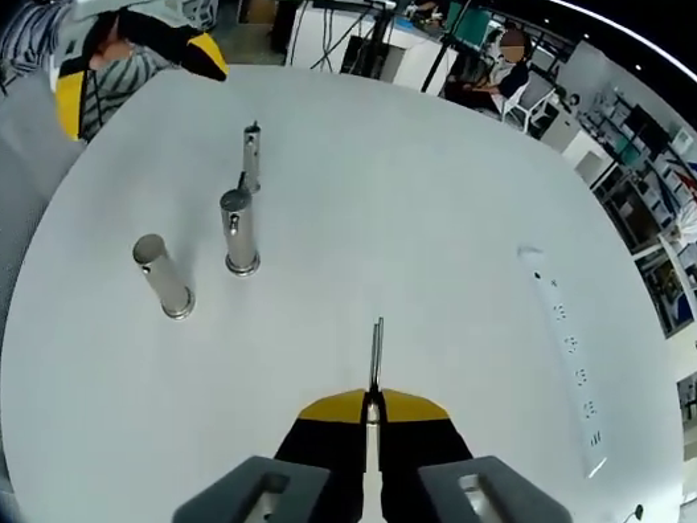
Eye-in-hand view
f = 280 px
point (323, 53) farther than point (337, 351) by: 1.39m
depth to point (544, 355): 0.23m
point (431, 50) range from camera: 1.51m
point (263, 317) z distance from camera: 0.18m
farther object (point (445, 45) | point (322, 54)): point (322, 54)
Euclidean distance point (322, 54) to point (337, 351): 2.08m
